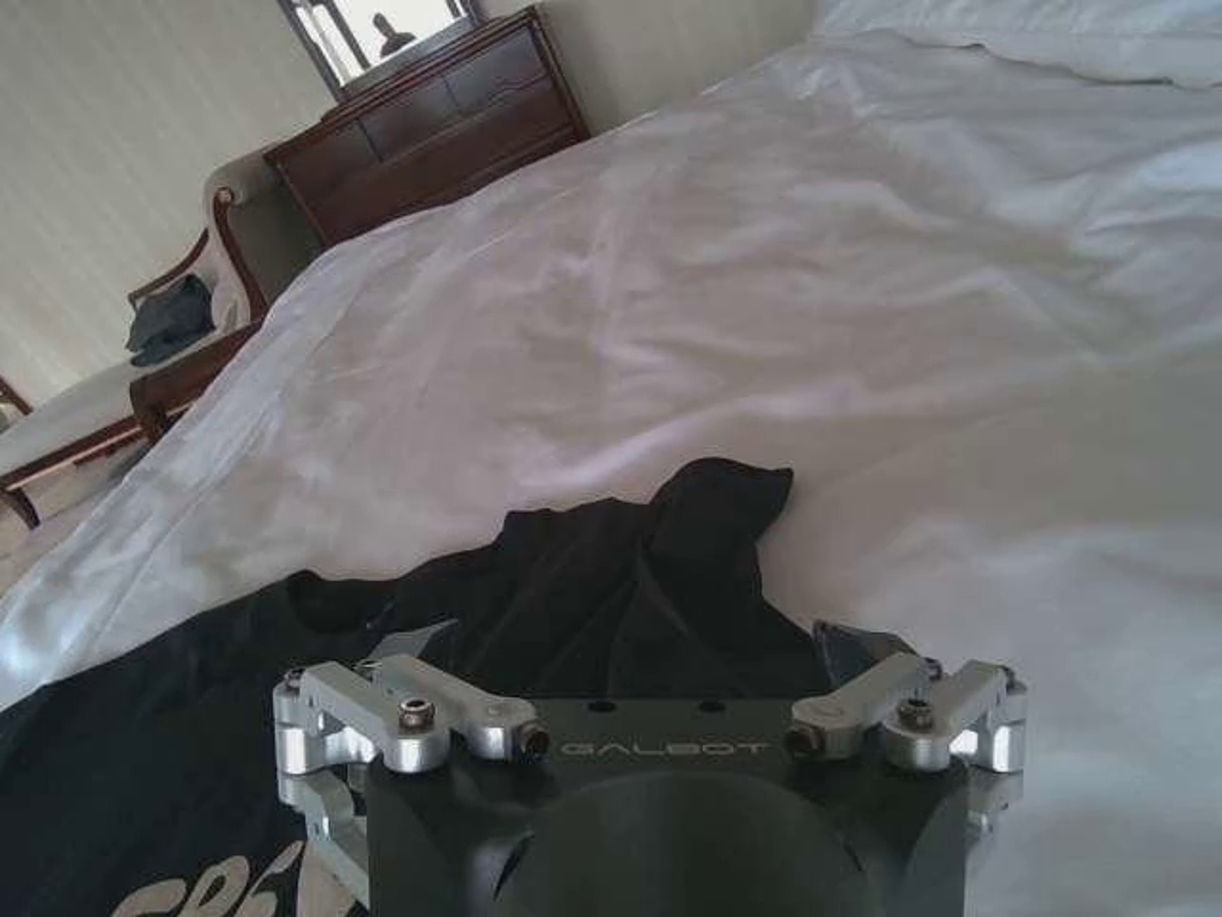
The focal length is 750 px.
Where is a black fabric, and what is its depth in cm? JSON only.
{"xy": [172, 319], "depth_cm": 307.2}
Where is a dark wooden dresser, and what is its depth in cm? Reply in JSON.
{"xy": [485, 106], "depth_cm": 273.7}
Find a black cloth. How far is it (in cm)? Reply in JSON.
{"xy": [138, 765], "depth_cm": 40.2}
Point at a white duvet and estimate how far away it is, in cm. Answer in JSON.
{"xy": [902, 272], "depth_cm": 48.1}
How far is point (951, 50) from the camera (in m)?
0.835
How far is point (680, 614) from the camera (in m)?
0.305
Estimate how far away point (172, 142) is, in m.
3.233
